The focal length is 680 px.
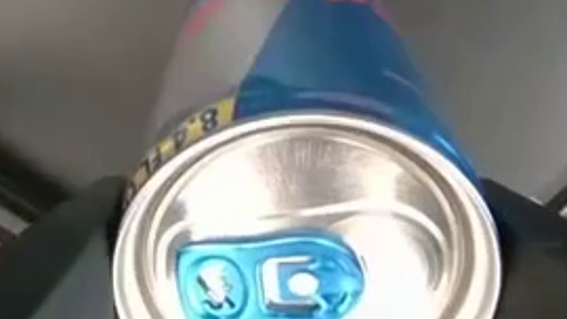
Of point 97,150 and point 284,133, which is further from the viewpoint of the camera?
point 97,150

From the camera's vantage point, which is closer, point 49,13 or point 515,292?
point 515,292

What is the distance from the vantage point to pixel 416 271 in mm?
92

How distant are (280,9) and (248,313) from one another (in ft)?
0.165

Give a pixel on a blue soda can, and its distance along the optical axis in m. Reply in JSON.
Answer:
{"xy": [301, 131], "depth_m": 0.084}

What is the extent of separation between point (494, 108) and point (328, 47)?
5.92 inches

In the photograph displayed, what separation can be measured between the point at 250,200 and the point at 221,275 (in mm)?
11

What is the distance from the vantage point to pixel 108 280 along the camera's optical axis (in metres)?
0.084

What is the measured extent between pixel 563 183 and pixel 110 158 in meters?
0.162

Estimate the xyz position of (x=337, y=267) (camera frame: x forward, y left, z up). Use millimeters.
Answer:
(90, -7, -14)

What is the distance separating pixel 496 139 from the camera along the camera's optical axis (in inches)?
9.52

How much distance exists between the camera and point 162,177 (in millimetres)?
85

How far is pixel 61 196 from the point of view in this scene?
0.813ft

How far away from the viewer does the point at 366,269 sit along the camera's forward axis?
0.092m

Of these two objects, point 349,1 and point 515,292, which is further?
point 349,1

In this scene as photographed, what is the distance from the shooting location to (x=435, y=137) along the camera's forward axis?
0.087 m

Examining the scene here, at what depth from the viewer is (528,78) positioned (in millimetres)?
230

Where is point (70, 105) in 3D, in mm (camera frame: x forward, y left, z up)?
(229, 74, 18)
